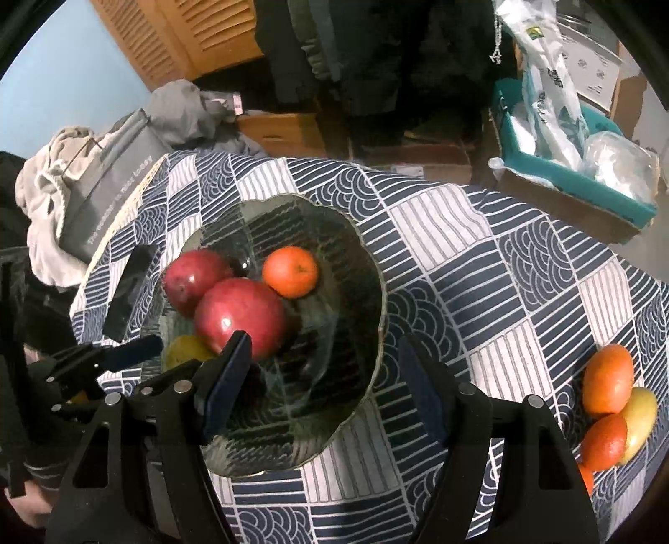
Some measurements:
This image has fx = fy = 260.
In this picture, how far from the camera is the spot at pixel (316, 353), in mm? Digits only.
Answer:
203
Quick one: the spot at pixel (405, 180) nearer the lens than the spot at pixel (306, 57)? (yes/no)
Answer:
Yes
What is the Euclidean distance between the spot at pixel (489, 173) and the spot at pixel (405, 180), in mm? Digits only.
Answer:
222
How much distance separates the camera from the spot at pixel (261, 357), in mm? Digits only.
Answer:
182
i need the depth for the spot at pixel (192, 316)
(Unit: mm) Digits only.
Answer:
214
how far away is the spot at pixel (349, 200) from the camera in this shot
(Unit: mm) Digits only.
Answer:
247
